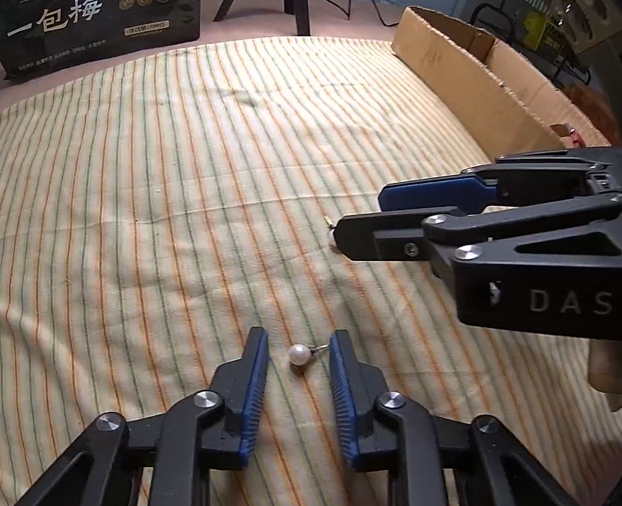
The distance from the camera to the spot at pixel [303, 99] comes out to 21.7 centimetres.
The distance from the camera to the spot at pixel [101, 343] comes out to 10.5 centimetres.
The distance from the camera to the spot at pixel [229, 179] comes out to 16.0 centimetres.
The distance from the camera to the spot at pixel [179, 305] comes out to 12.1 centimetres.
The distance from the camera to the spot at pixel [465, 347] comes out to 13.5 centimetres.
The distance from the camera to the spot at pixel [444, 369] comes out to 12.8 centimetres.
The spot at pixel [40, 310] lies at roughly 10.3 centimetres from the camera.
